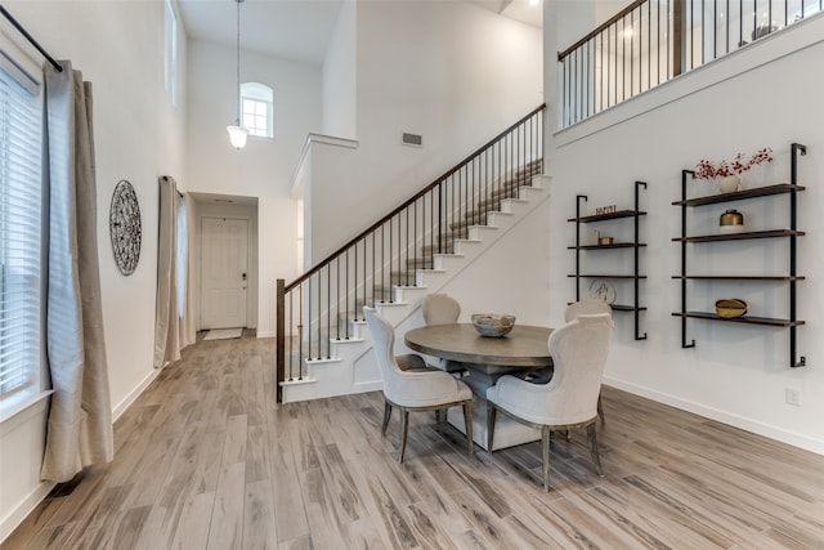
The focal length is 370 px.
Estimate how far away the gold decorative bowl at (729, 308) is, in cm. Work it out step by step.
Edge pixels: (715, 309), (747, 307)
Actual size ≈ 25.5 cm
Size in pixels = √((747 - 715)² + (309 - 307)²) = 32 px
Distance = focal length × actual size / size in pixels = 370 × 25.5 / 32 = 294.8 cm
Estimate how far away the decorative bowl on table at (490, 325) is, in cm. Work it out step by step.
Edge pixels: (471, 320), (515, 320)
Actual size ≈ 33.4 cm
Size in pixels = 515 - 471 = 44 px
Distance = focal length × actual size / size in pixels = 370 × 33.4 / 44 = 280.9 cm
